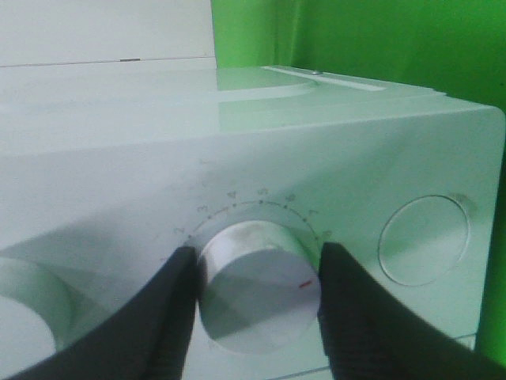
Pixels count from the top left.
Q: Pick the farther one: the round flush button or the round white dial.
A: The round flush button.
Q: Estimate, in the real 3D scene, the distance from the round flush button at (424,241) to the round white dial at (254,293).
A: Approximately 6.3 centimeters.
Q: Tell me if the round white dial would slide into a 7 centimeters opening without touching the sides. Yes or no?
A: Yes.
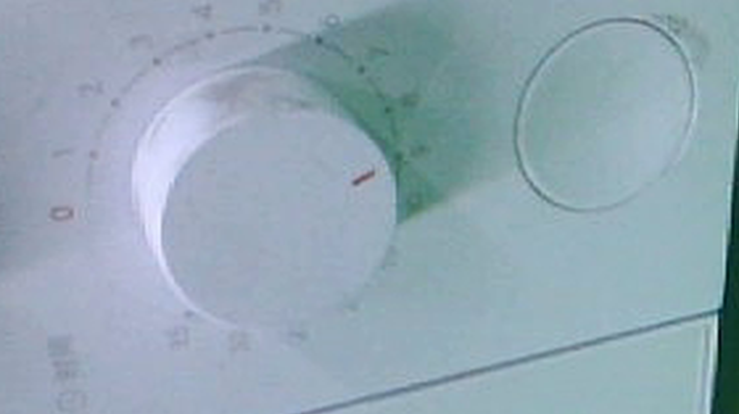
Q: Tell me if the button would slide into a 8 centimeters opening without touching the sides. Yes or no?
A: Yes.
